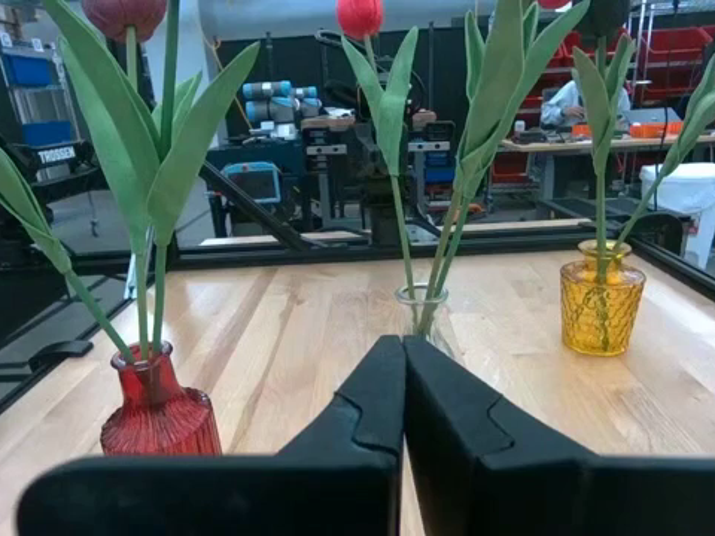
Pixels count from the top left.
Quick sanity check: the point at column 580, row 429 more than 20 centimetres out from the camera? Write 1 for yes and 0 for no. 1
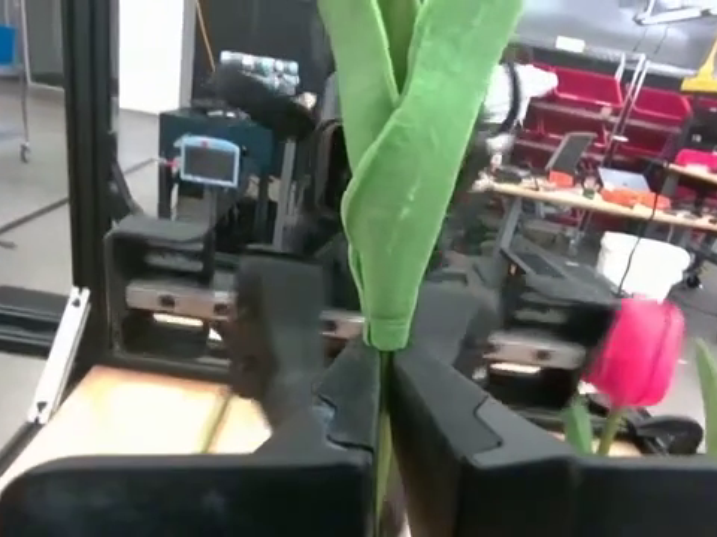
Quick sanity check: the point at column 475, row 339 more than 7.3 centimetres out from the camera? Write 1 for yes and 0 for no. 1
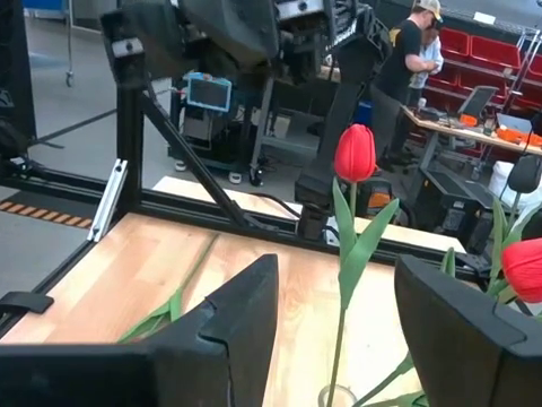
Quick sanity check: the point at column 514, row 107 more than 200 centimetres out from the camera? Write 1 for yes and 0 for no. 1
